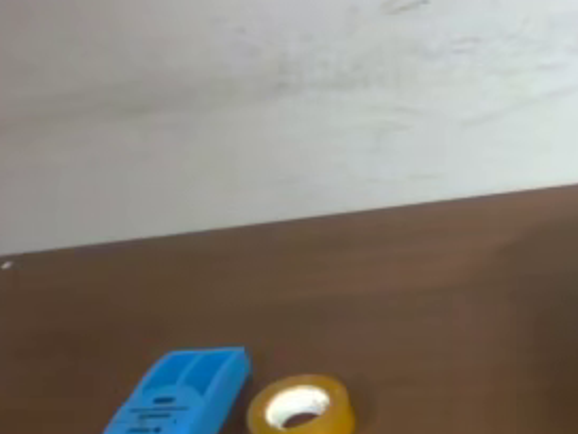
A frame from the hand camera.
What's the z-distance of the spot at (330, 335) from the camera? I'd say 18.2 inches.
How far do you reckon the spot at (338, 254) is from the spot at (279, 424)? 8.4 inches
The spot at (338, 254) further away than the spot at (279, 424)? yes
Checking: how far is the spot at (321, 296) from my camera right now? Somewhere near 20.3 inches.
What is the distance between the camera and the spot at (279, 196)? The camera is 25.9 inches from the spot at (279, 196).
